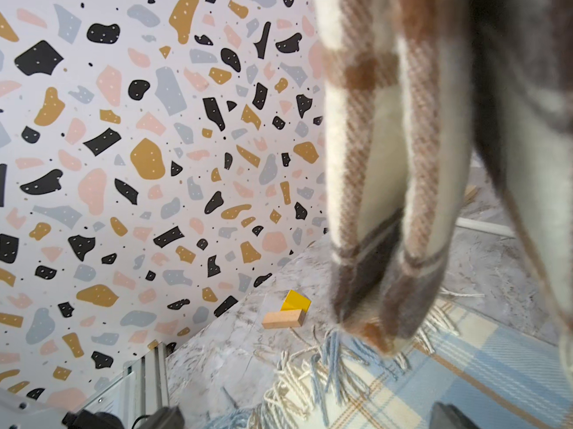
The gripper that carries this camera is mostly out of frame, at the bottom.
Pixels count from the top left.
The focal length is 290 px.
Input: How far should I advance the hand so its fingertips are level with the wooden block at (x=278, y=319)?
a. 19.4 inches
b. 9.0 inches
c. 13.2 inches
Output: c
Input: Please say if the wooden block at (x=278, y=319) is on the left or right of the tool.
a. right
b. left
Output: b
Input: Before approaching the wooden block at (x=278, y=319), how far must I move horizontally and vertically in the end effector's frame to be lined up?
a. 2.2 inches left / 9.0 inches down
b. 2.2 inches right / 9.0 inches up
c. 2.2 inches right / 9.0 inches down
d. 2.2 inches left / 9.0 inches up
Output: a
